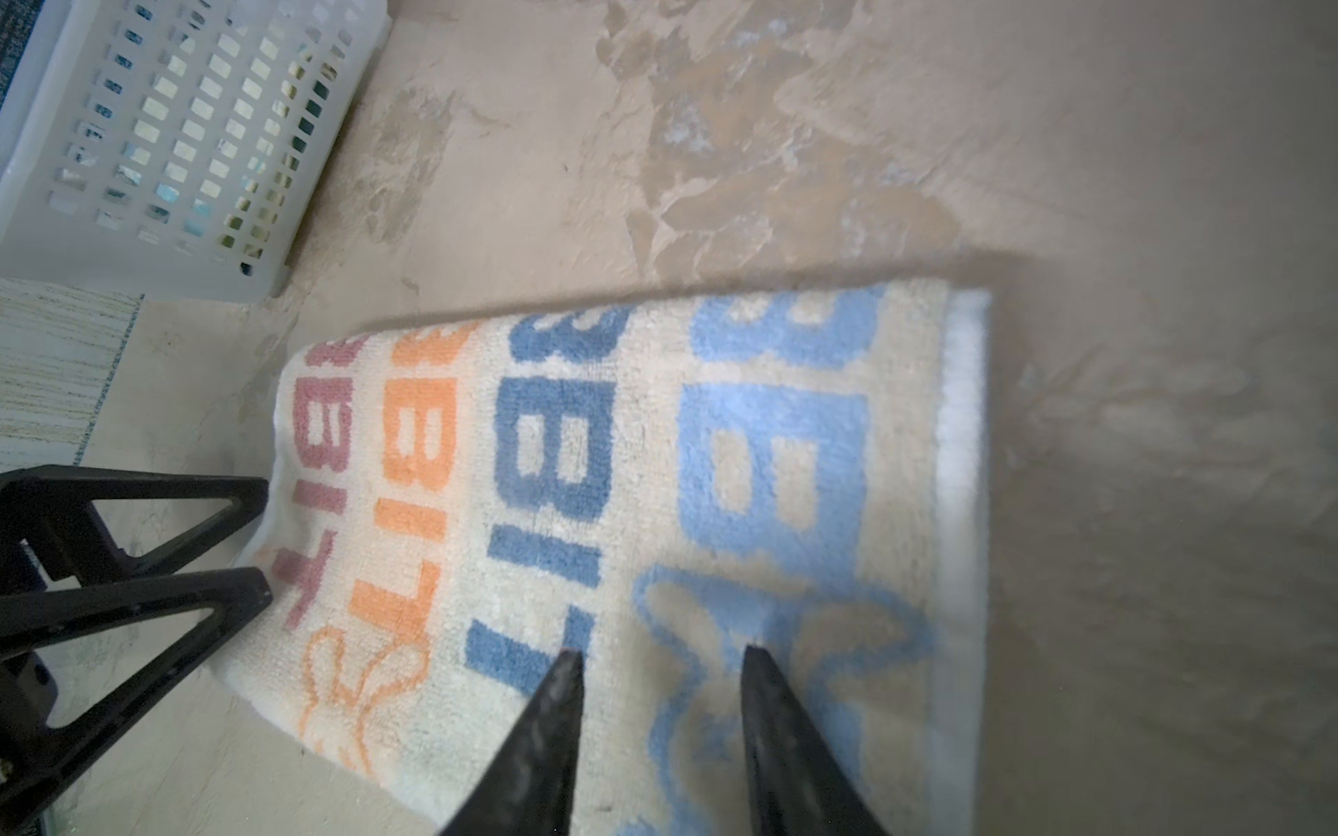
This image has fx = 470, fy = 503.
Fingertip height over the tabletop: 3 cm
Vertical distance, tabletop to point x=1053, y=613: 0 cm
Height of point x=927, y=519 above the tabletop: 2 cm
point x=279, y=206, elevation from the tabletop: 2 cm
